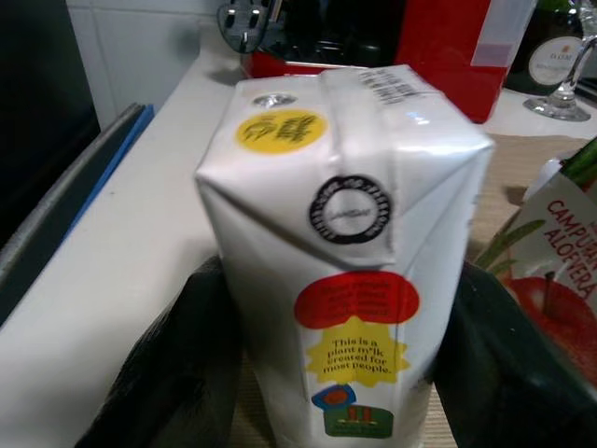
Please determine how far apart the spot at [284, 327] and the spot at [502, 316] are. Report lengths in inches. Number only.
1.4

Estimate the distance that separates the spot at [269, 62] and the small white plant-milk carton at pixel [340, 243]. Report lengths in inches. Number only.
12.6

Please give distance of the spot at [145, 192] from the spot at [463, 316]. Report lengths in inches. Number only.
7.9

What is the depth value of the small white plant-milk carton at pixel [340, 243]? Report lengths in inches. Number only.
2.4

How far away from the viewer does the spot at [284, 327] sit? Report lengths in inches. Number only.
2.7

